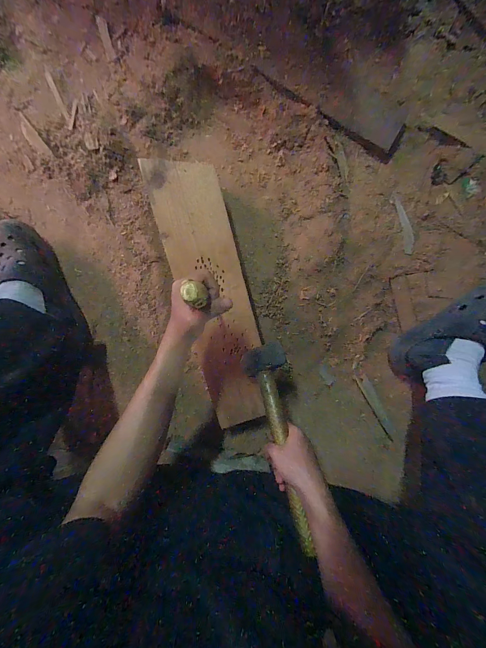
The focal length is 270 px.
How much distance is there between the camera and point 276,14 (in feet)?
1.60

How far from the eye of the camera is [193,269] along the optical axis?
0.48 metres

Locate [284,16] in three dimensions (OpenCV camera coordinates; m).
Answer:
(0.075, -0.560, 0.491)

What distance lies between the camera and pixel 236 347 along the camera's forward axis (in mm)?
506

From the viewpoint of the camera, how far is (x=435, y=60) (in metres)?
0.54

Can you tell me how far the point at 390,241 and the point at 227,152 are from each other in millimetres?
382

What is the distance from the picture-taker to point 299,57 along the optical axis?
507 mm

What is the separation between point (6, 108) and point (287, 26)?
1.806ft

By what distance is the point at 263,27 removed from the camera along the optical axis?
48.5 cm

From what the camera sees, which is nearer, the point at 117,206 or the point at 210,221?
the point at 210,221

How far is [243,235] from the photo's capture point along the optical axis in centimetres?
55.5

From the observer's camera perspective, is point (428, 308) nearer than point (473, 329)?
No

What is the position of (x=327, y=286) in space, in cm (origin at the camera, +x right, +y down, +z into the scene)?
(17.5, -7.8, 56.2)

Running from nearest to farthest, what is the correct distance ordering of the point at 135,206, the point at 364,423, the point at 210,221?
the point at 210,221
the point at 135,206
the point at 364,423

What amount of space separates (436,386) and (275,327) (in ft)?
1.02

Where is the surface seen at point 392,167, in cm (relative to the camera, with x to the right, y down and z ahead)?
(31.0, -32.3, 55.8)

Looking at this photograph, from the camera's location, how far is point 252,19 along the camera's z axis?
47.9cm

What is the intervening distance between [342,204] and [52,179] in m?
0.57

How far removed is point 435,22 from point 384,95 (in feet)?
0.58

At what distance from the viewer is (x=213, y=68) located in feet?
1.65

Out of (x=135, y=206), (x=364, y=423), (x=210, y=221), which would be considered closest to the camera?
(x=210, y=221)

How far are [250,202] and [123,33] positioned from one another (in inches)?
14.95
